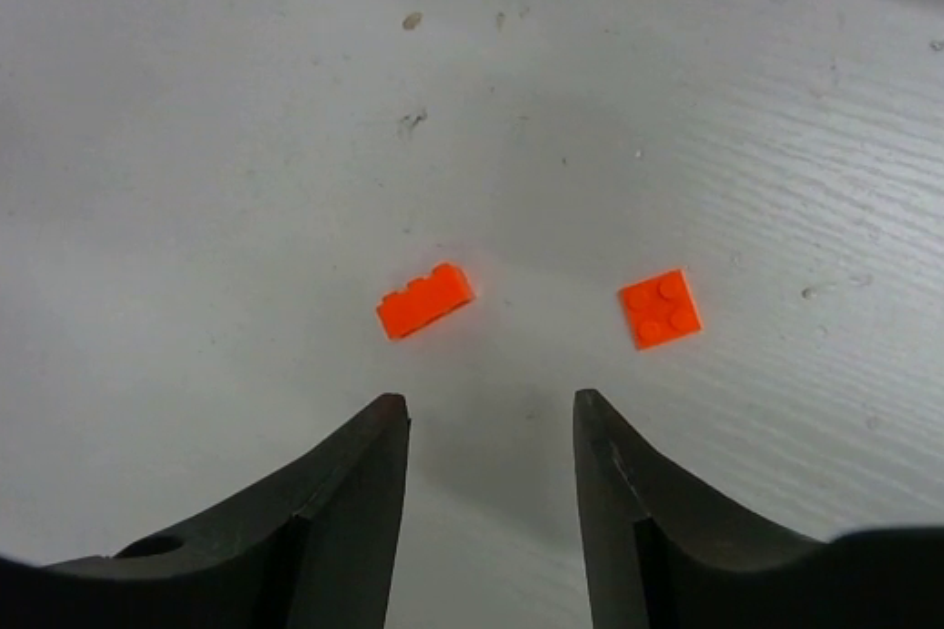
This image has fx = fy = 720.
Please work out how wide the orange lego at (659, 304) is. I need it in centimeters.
around 1.6 cm
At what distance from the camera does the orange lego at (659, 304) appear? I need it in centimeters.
around 17.5 cm
